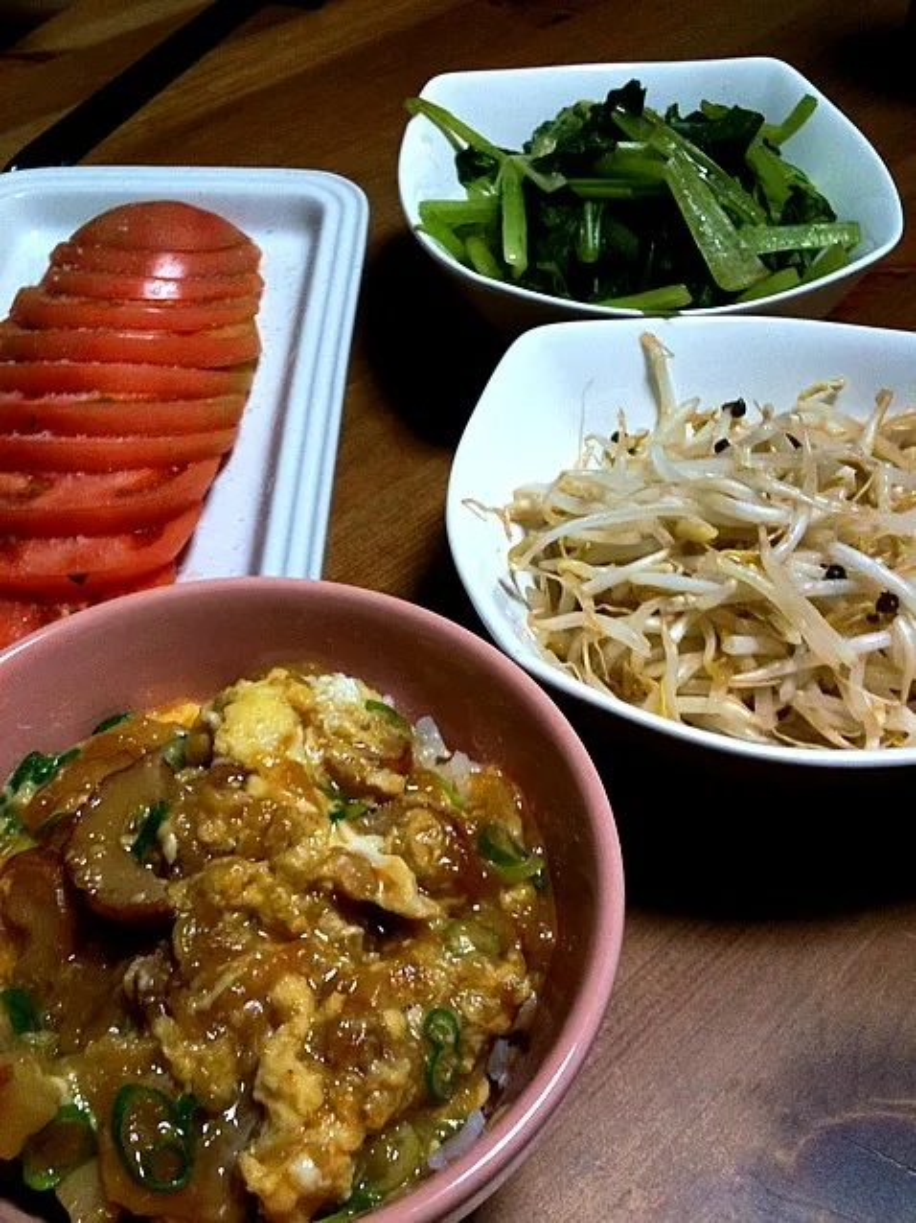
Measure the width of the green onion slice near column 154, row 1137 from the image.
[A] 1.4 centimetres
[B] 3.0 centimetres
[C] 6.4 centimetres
A
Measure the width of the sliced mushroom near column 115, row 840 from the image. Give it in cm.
1.8 centimetres.
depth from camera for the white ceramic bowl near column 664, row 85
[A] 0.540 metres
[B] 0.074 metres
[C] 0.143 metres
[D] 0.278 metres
A
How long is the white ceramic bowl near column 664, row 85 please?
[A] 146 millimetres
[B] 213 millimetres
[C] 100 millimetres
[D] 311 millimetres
A
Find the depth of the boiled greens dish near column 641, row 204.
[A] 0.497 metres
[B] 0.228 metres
A
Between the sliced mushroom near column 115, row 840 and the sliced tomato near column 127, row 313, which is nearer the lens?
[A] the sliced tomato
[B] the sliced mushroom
B
